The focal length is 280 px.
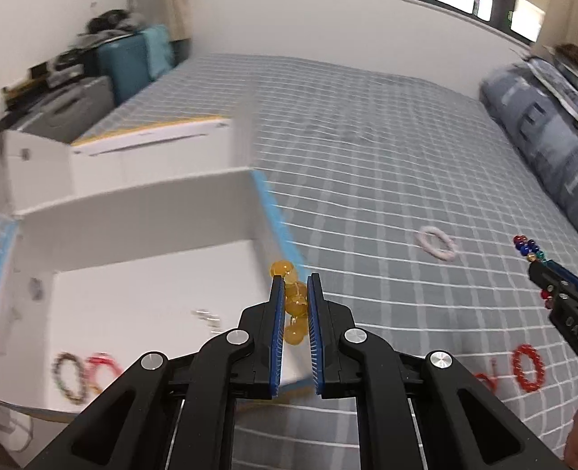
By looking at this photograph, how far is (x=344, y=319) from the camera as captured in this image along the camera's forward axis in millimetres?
88

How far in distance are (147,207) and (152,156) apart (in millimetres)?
226

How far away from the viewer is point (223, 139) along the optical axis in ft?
1.660

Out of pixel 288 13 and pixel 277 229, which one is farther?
pixel 288 13

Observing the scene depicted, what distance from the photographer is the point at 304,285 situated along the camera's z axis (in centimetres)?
12.5

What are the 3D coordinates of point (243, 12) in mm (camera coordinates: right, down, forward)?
(-213, -983, 925)

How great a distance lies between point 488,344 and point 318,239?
0.294 metres

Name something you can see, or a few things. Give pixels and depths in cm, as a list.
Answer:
- teal suitcase (126, 59): 75.0 cm
- grey case (68, 113): 60.6 cm

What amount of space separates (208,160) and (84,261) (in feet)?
0.973

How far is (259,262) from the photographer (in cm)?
36.7

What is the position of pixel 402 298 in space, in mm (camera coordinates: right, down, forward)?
(149, 85, 336)

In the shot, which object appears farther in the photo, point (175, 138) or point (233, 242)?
point (175, 138)

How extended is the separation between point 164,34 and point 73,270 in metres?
1.105

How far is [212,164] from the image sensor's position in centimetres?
50.8

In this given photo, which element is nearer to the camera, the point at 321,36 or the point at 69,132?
the point at 69,132

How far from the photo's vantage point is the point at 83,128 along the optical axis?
0.691 meters

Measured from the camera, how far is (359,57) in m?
0.994

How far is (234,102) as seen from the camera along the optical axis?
0.800 metres
